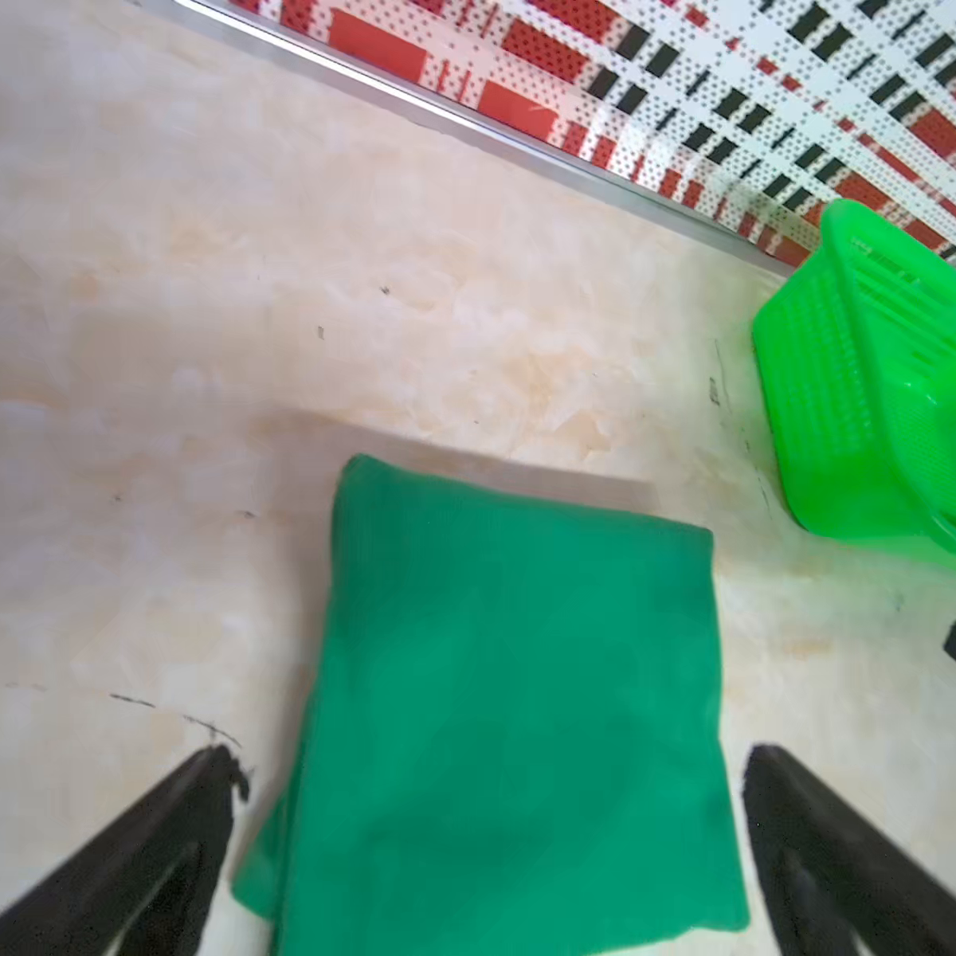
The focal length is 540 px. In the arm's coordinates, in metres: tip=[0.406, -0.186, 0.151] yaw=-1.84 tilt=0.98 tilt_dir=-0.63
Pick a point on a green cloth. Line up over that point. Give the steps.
Green cloth: at (506, 805)
Going straight down, the gripper lands at: (322, 760)
Error right in the image ≈ 0.071 m
Error up in the image ≈ -0.016 m
Image right, in the arm's axes = (cos(yaw), sin(yaw)) = (cos(-1.84), sin(-1.84)) = (-0.266, -0.964)
Image up, in the arm's axes = (-sin(yaw), cos(yaw)) = (0.964, -0.266)
Move = error right × image right + error up × image up = 0.071 × (-0.266, -0.964) + (-0.016) × (0.964, -0.266) = (-0.034, -0.064) m
Target = tip + move = (0.406, -0.186) + (-0.034, -0.064) = (0.372, -0.250) m
Distance to move = √((-0.034)² + (-0.064)²) = 0.072 m
Lined up before moving (within 0.02 m)? 0.072 ≥ 0.02, so no
